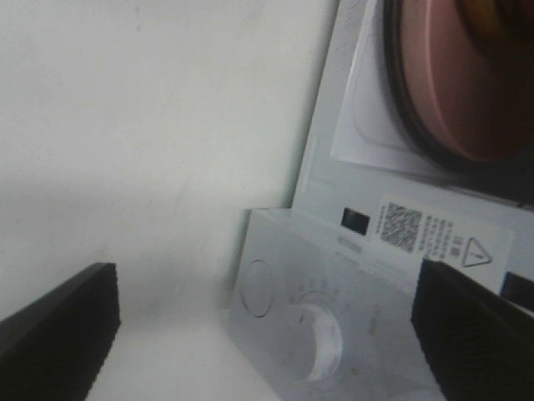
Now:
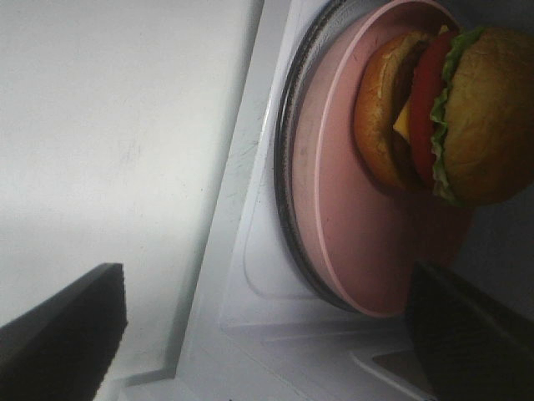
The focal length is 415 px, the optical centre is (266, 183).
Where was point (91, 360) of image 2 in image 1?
on the gripper
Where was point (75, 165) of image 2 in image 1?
[214, 19]
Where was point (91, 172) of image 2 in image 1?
[225, 26]
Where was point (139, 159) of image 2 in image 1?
[261, 17]
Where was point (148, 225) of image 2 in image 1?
[269, 78]
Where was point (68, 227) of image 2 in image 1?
[211, 73]
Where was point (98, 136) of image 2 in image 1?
out of view
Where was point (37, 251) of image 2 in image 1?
[190, 91]
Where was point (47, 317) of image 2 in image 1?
on the gripper
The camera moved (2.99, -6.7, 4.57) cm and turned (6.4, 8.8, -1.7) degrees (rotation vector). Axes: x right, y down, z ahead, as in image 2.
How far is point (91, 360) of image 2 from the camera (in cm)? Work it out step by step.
Same point in image 1: it moves with the camera, so can't triangulate
Depth ≈ 9.8 cm
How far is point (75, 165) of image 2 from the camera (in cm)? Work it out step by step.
Same point in image 1: (214, 19)
Lens distortion: small
Corrected for the turn = (214, 19) rotated by (-6.4, -8.8, 1.7) degrees = (155, 64)
Parallax in y = 64 − 165 = -101 px
Pixels from centre = 64 − 183 = -119 px
Depth = (focal length × move down − pixels from centre × move ahead) / parallax = (415 × (-6.7) − (-119) × 4.57) / (-101) = (-2780.5 − (-543.83)) / (-101) = -2236.67 / (-101) = 22.1 cm
